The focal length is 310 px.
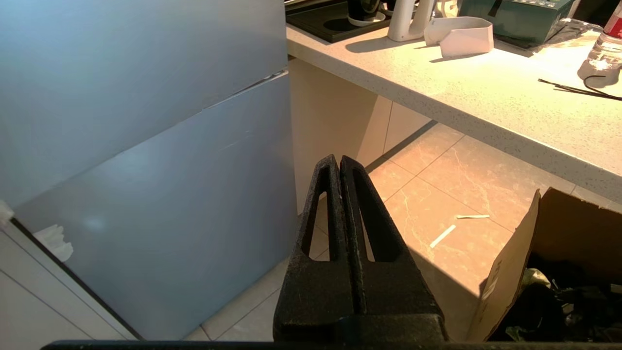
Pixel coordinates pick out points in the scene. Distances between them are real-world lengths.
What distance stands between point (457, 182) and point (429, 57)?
1.115 meters

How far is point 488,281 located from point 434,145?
2.884 feet

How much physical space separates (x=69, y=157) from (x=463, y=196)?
159.5cm

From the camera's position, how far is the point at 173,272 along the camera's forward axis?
88.4 centimetres

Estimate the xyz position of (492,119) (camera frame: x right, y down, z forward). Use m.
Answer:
(0.314, -0.093, 0.543)

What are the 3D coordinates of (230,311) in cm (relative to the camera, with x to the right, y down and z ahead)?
(-29.8, 51.7, 117.5)

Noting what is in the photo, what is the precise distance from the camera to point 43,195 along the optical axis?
55.5 cm

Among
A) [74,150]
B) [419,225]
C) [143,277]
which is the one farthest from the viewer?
[419,225]

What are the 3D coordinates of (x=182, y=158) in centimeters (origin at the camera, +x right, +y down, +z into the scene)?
(-29.0, -3.4, 71.9)

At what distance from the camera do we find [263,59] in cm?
73.5

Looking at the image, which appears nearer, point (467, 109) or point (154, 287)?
point (467, 109)

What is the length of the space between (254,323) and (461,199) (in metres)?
1.139

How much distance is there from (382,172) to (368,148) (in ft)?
0.881

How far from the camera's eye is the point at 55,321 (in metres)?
0.811

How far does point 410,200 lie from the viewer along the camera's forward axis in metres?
1.582

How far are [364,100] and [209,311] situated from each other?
0.985m

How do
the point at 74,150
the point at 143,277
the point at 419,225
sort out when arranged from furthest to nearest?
1. the point at 419,225
2. the point at 143,277
3. the point at 74,150

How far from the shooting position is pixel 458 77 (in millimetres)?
652

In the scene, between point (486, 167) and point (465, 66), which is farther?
point (486, 167)

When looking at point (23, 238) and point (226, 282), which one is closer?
point (23, 238)

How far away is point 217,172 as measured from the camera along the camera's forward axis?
2.668ft

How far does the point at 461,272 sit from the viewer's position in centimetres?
129.6

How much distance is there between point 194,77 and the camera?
64.2cm
